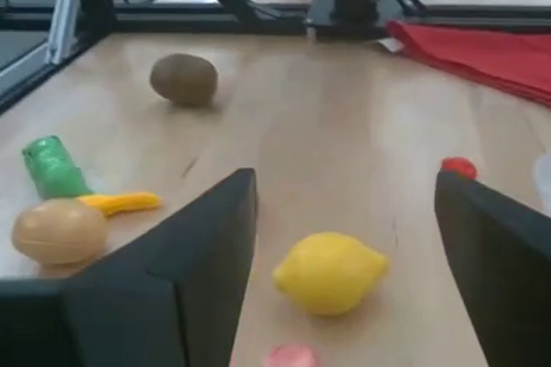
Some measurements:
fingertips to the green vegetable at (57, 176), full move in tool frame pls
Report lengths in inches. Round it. left 7, then down 4, then forward 8
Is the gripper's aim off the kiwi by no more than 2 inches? No.
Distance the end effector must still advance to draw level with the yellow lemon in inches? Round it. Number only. 4
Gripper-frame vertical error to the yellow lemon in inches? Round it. down 4
